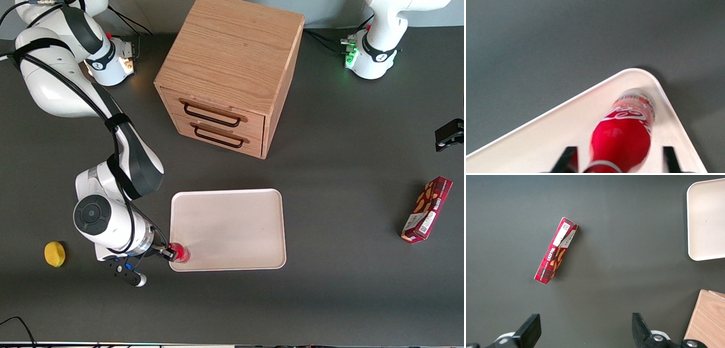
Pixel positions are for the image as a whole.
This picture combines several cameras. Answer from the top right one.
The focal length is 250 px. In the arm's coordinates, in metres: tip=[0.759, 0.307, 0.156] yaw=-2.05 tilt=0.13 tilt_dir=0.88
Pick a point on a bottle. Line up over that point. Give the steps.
Bottle: at (620, 142)
Spot straight below the gripper: (616, 158)
Offset right in the picture ≈ 0.001 m
Offset up in the picture ≈ 0.005 m
Picture right, in the arm's axes = (cos(yaw), sin(yaw)) = (cos(-2.05), sin(-2.05)) = (-0.461, -0.887)
Picture up, in the arm's axes = (-sin(yaw), cos(yaw)) = (0.887, -0.461)
Move = offset right · picture right + offset up · picture up = 0.001 · (-0.461, -0.887) + 0.005 · (0.887, -0.461) = (0.004, -0.003) m
Goal = tip + move = (0.759, 0.307) + (0.004, -0.003) = (0.763, 0.304) m
Length of the move = √(0.004² + (-0.003)²) = 0.005 m
Lined up to begin with (within 0.02 m)? 0.005 < 0.02, so yes
